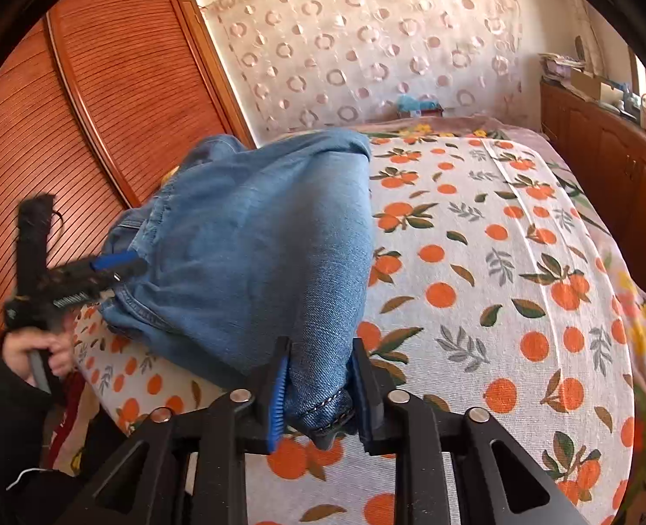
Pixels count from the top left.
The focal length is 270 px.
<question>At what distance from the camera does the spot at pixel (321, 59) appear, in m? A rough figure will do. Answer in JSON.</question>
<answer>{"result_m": 1.56}</answer>
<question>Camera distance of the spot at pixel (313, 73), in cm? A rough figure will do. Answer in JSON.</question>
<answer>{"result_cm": 166}</answer>
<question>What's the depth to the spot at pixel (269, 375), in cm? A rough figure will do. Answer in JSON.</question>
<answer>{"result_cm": 9}</answer>
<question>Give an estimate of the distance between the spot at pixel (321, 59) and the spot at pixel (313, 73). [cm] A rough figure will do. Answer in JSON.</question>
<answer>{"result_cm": 13}</answer>
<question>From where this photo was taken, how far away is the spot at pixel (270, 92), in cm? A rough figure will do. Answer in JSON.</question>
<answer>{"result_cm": 184}</answer>
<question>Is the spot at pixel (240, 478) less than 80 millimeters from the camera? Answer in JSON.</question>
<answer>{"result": true}</answer>
